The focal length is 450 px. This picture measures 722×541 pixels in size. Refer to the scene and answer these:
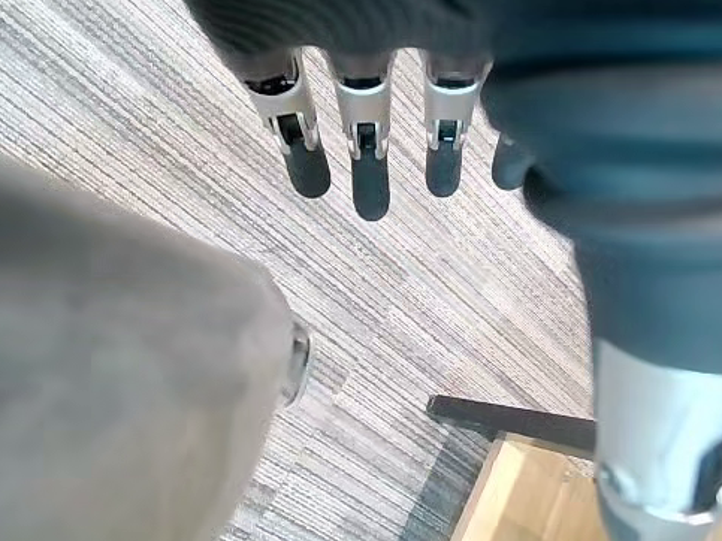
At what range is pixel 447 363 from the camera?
1.651ft

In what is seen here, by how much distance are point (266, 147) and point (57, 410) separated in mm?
358

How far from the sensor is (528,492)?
1.255 feet

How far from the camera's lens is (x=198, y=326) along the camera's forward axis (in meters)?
0.17

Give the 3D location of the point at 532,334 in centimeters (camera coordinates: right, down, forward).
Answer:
(22.1, 8.1, 56.2)

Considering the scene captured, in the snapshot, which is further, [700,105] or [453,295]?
[453,295]

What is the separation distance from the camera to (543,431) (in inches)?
13.64

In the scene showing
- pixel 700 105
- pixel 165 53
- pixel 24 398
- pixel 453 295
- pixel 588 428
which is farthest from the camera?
pixel 453 295

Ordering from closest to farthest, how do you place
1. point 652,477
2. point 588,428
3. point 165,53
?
point 652,477
point 588,428
point 165,53

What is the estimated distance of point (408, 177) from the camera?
51.3cm

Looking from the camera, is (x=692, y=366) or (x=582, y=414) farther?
(x=582, y=414)

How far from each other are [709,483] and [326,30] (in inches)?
3.54

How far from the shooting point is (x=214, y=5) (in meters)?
0.07

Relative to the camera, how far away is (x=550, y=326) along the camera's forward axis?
57.9 cm

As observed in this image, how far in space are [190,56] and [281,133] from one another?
1.111 feet

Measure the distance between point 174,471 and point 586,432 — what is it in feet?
0.94

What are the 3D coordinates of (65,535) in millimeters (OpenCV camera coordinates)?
(-68, 62, 109)

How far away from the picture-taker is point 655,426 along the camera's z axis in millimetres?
58

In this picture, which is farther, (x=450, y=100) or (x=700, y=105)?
(x=450, y=100)

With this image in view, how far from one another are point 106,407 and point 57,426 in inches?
0.50

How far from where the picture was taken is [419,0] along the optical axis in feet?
0.21

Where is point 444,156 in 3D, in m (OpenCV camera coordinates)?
(0.028, -0.039, 0.151)

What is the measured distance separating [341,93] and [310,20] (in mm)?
51
